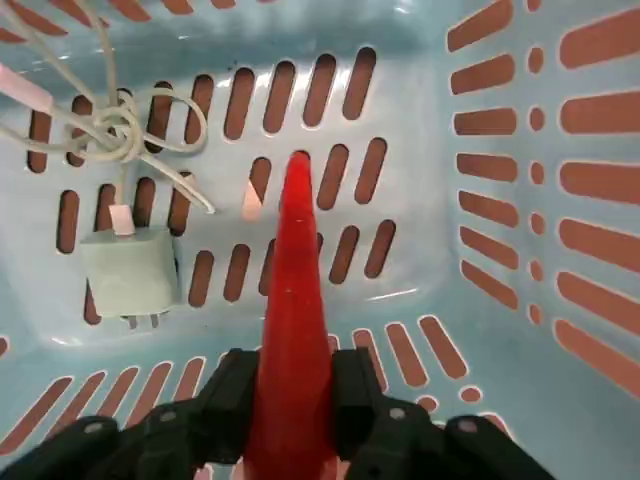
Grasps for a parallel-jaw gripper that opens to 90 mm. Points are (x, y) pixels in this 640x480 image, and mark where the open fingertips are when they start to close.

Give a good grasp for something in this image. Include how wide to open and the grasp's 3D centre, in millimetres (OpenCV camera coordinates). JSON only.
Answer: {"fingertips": [[68, 271], [208, 242]], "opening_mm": 83, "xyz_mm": [-105, 7, 220]}

